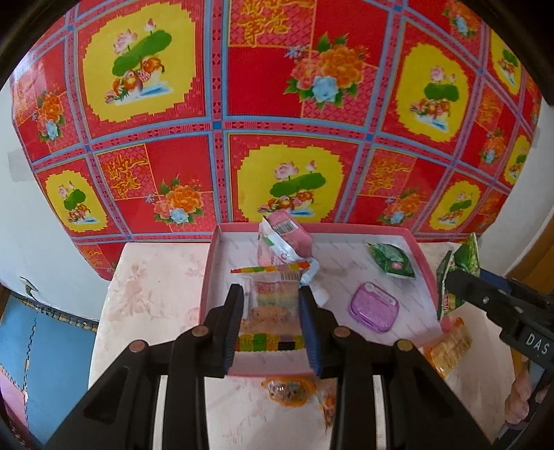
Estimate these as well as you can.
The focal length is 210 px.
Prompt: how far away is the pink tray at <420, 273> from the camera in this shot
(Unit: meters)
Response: roughly 0.239m

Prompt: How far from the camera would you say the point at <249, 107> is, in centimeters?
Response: roughly 15.6cm

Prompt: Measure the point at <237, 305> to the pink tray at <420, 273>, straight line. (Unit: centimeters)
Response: roughly 26.8cm

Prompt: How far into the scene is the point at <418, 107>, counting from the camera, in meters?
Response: roughly 0.147m

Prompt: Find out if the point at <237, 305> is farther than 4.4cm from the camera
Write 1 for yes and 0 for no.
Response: 1

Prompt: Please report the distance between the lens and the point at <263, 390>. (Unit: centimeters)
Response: roughly 15.8cm

